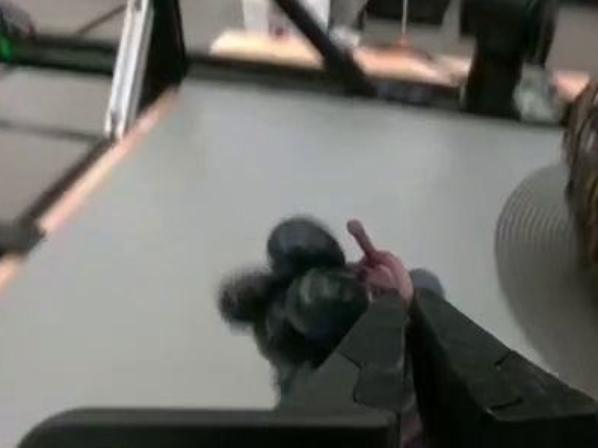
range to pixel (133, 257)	0.36 meters
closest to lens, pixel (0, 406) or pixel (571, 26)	Pixel (0, 406)
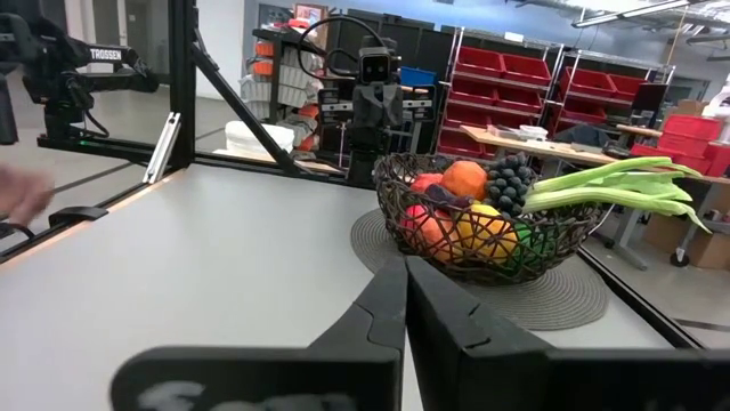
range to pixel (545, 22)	4.44 meters
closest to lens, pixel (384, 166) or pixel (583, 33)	Pixel (384, 166)
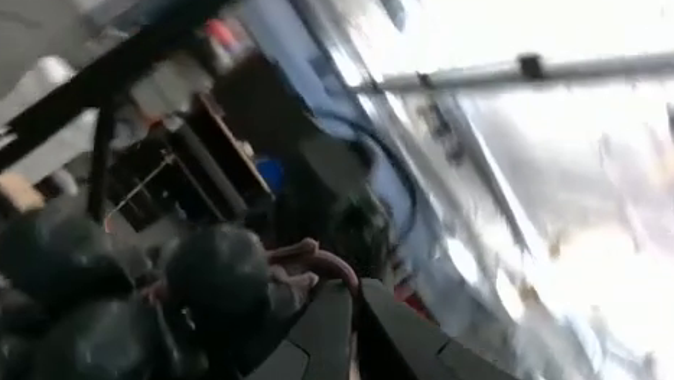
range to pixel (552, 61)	2.98 meters
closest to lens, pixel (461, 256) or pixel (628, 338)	Pixel (628, 338)
